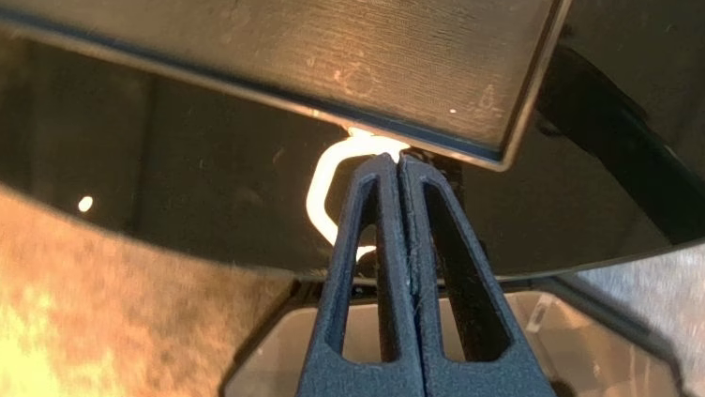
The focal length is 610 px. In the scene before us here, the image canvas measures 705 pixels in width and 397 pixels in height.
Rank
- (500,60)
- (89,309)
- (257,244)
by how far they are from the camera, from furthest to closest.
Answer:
(89,309) → (257,244) → (500,60)

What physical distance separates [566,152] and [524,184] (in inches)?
0.96

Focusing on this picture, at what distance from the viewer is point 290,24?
27.8cm

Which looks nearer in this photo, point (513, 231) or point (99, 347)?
point (513, 231)

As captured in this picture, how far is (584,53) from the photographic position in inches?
10.35

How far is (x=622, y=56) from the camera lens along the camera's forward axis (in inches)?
10.27

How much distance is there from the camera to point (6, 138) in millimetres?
330

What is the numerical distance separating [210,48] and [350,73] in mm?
69

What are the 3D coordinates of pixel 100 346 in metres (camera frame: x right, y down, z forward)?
(-0.397, 0.234, 0.951)

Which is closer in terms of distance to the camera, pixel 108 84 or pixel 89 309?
pixel 108 84

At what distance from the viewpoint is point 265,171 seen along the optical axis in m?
0.311

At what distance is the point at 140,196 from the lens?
1.080ft

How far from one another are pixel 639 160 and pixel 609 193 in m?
0.020

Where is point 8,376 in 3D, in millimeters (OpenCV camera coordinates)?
(-583, 302, 1017)

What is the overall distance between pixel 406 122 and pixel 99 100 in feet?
0.523

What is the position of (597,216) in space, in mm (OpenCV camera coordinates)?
(118, 9, 290)

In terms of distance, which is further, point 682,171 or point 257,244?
point 257,244

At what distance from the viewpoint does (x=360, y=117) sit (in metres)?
0.287

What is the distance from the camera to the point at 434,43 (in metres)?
0.269

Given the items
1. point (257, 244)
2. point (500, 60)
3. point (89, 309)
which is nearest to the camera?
point (500, 60)

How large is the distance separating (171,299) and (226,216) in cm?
62.2

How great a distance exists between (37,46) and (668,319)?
2.579ft

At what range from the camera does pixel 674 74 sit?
0.260 metres
